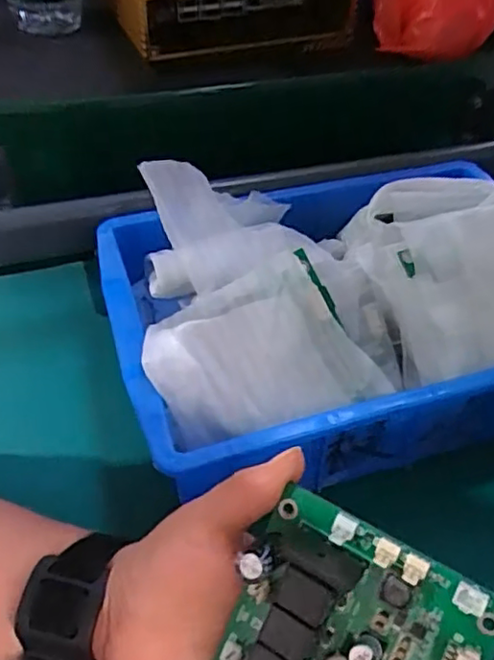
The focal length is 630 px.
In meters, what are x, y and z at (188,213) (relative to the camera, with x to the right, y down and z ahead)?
(-0.033, -0.066, 0.359)

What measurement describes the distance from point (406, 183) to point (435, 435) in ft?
0.513

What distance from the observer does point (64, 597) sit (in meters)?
0.265

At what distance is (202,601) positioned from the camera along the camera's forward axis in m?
0.249

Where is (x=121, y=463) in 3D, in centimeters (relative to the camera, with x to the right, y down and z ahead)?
(-7.7, 8.2, 38.9)

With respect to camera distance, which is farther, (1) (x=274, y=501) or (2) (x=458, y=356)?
(2) (x=458, y=356)

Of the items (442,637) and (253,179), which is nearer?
(442,637)

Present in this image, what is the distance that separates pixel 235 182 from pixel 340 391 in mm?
192

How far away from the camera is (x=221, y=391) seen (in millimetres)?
317

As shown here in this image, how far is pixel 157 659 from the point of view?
252 millimetres

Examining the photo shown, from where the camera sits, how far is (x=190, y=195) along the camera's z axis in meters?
0.352

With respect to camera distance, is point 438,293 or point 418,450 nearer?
point 438,293

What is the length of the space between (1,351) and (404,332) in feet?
0.951

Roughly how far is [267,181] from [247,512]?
270 mm

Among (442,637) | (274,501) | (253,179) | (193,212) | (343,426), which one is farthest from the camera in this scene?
(253,179)

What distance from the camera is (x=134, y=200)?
1.401 ft

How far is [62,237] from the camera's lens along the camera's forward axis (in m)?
0.430

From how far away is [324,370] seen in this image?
32.3 centimetres

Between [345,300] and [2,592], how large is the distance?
8.73 inches

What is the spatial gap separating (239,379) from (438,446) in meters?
0.148

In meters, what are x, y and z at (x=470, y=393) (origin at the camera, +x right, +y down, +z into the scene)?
(0.121, 0.035, 0.334)

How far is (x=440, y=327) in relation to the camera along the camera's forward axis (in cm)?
34.1

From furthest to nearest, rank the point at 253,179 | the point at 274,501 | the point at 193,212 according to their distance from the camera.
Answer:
the point at 253,179 > the point at 193,212 > the point at 274,501
